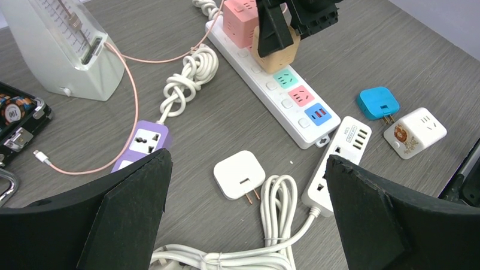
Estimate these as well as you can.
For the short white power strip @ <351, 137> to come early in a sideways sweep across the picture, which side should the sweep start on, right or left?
right
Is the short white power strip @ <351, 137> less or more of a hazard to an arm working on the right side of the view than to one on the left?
more
